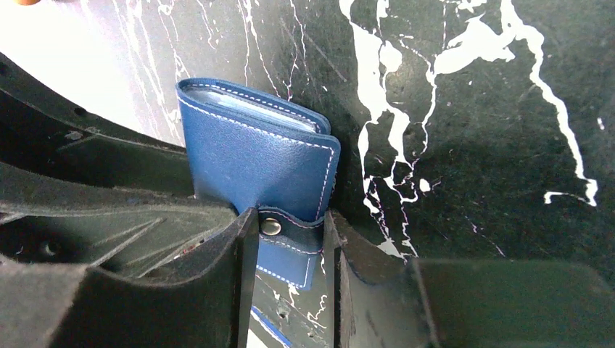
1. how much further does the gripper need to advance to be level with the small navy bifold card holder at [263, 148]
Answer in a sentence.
Ignoring sideways offset, the small navy bifold card holder at [263, 148] is ahead of the fingertips along the tool axis by 7 millimeters.
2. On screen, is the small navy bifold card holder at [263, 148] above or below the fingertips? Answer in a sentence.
In the image, the small navy bifold card holder at [263, 148] is above the fingertips.
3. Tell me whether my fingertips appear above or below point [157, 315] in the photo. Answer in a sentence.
The fingertips appear above point [157, 315] in the photo.
